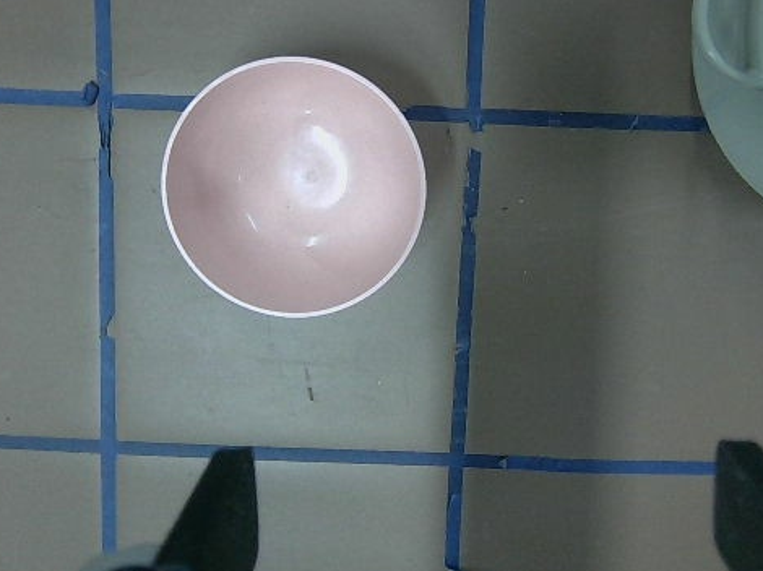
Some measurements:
Does the bowl fit in 190 millimeters of space side to side? (yes/no)
Answer:
Yes.
